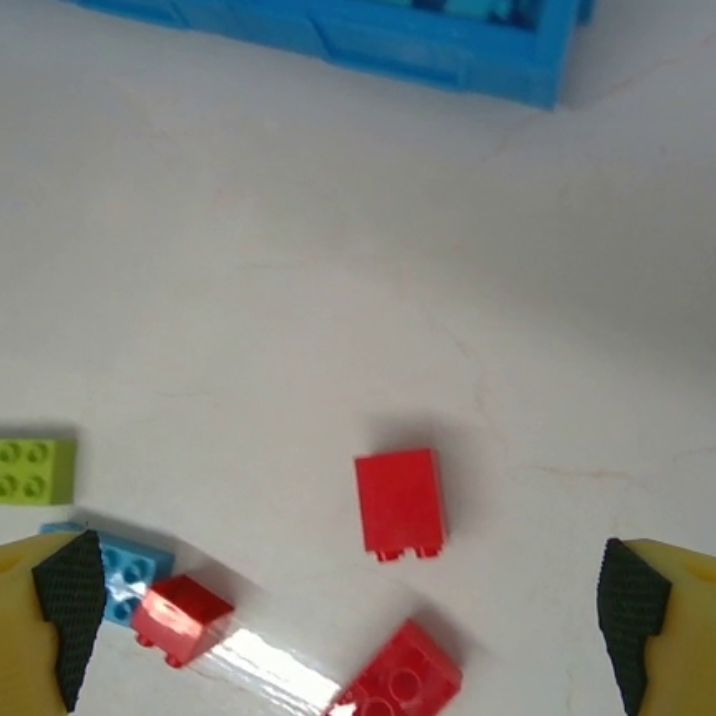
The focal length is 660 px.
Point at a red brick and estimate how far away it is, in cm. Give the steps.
Position in the image: (401, 502)
Opposite edges: (395, 450), (406, 554)
Apparent span = √((406 − 395)² + (554 − 450)²) = 105 px
Actual span ≈ 4.1 cm
Depth = focal length × actual span ÷ apparent span = 660 × 4.1 ÷ 105 = 25.8 cm
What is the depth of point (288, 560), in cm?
29.7
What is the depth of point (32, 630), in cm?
7.6
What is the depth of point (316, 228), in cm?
32.5
